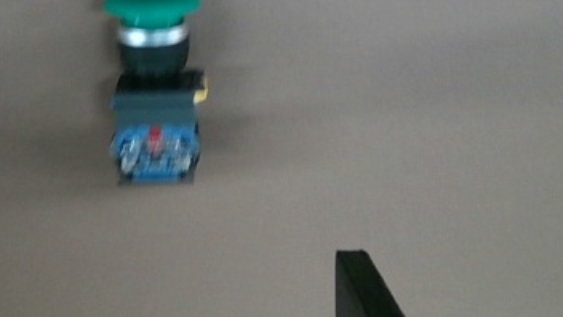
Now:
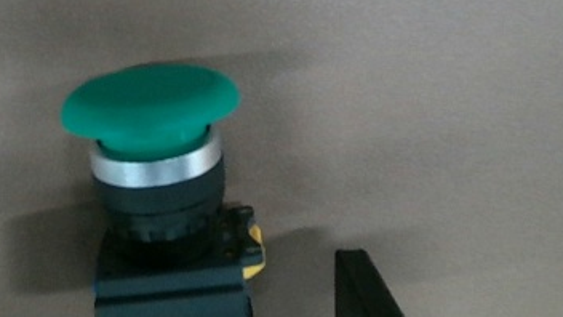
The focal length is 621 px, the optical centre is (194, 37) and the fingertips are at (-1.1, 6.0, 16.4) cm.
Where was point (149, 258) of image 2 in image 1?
[144, 83]
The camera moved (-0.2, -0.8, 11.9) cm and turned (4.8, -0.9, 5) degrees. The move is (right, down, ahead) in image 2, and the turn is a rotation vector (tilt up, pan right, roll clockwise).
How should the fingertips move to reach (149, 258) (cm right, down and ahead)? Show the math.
In image 1: (144, 83)
Lens distortion: small
With the camera's turn undone = (144, 83) rotated by (-4.8, 0.9, -5) degrees = (160, 139)
Disparity in y = 139 - 258 = -119 px
Pixels from centre = 139 - 37 = 102 px
Depth = (focal length * move down - pixels from centre * move ahead) / disparity = (621 * (-0.8) - 102 * 11.9) / (-119) = (-496.8 - 1213.8) / (-119) = -1710.6 / (-119) = 14.4 cm
Right of the camera = (x - centre x) * depth / focal length = (149 - 194) * 14.4 / 621 = -1.0 cm
Down from the camera = (y - centre y) * depth / focal length = (258 - 37) * 14.4 / 621 = 5.1 cm
Offset = (right, down, depth) - fingertips = (-1.0, 5.1, 14.4) - (-1.1, 6.0, 16.4) = (0.1, -0.9, -2.0) cm
Between the fingers? maybe
